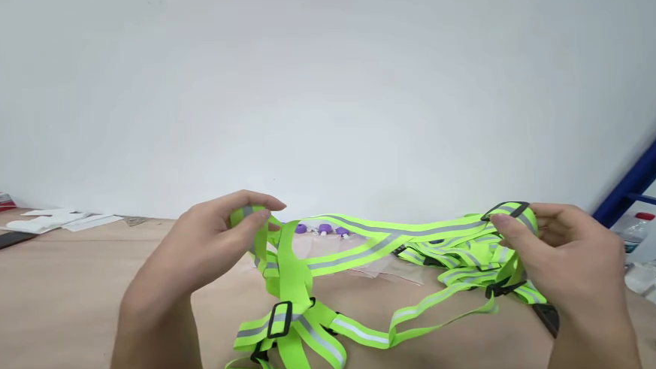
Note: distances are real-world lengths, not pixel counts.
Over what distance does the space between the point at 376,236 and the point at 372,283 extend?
0.777 feet

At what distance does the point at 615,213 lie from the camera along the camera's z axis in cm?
60.6

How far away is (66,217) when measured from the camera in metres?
0.75

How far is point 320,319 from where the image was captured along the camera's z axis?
0.36 meters

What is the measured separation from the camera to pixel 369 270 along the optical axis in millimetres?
499

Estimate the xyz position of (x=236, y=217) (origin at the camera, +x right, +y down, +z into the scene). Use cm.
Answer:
(-9.3, 4.5, 23.3)

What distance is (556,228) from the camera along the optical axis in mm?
213

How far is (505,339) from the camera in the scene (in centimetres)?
32.6

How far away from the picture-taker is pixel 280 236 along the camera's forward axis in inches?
11.52

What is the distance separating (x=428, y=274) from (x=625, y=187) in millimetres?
603

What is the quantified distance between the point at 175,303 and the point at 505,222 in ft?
0.94

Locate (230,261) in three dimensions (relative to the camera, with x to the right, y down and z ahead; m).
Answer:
(-0.080, 0.082, 0.180)

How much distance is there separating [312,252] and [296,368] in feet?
1.02

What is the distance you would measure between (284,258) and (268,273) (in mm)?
30

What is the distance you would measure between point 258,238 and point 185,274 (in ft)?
0.31

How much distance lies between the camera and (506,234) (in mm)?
200

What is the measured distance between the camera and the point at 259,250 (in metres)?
0.25

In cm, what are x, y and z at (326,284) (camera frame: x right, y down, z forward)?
(-0.2, 28.3, 46.2)
